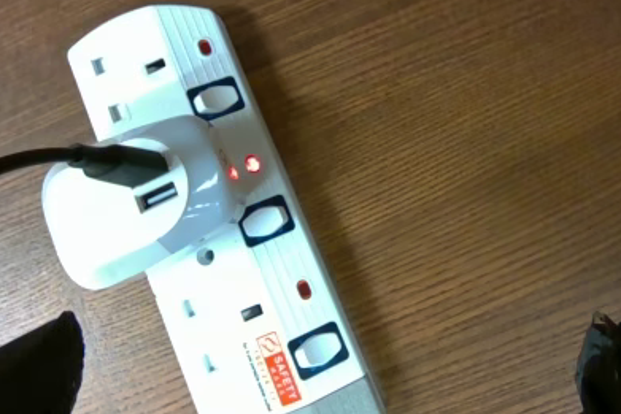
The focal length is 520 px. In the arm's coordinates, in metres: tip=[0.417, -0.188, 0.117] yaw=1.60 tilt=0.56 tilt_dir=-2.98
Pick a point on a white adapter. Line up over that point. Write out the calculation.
White adapter: pixel (207, 229)
Going straight down, the gripper lands at: (358, 277)
Offset right in the image: about -0.050 m
Offset up in the image: about 0.020 m
Image right, in the arm's axes = (cos(yaw), sin(yaw)) = (cos(1.60), sin(1.60)) = (-0.029, 1.000)
Image up, in the arm's axes = (-sin(yaw), cos(yaw)) = (-1.000, -0.029)
Move = offset right * image right + offset up * image up = -0.050 * (-0.029, 1.000) + 0.020 * (-1.000, -0.029) = (-0.019, -0.051) m
Target = tip + move = (0.417, -0.188) + (-0.019, -0.051) = (0.398, -0.239) m
Distance to move = sqrt((-0.019)^2 + (-0.051)^2) = 0.054 m
Lined up before the move (within 0.02 m)? 0.054 >= 0.02, so no
